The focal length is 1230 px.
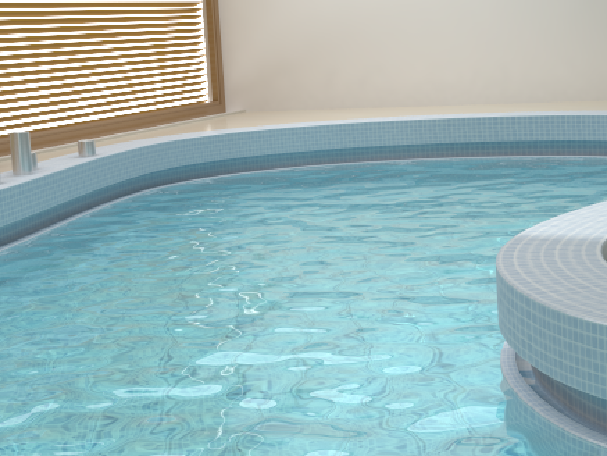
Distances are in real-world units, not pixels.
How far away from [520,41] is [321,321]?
7742 mm

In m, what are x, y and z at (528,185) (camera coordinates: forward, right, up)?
(8.11, 1.50, 0.28)

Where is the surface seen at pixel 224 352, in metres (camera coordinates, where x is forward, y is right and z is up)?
(4.46, -0.28, -0.44)

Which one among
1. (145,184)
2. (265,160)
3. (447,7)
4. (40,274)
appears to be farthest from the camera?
(447,7)

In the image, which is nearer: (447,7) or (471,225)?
(471,225)

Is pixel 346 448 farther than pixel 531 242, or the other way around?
pixel 531 242

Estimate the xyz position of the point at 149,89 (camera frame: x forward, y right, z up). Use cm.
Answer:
(1224, -150, 136)

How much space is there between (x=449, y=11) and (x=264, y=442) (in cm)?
924

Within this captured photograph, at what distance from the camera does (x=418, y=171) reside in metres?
9.23

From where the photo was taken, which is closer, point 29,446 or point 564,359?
point 564,359

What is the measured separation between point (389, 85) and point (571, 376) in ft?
30.9

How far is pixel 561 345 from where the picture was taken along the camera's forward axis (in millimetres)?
3316

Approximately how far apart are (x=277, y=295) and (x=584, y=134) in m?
4.79

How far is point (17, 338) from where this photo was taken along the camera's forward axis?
491 cm

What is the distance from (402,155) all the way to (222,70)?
12.1 ft

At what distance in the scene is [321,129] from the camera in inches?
392

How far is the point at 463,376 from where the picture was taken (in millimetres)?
3939

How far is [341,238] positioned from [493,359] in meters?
2.57

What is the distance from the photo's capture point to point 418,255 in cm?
599

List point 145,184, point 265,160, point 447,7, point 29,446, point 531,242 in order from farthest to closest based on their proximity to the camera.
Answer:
1. point 447,7
2. point 265,160
3. point 145,184
4. point 531,242
5. point 29,446

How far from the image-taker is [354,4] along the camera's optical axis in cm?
1252

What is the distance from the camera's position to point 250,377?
13.5 feet

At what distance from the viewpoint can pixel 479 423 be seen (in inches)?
137
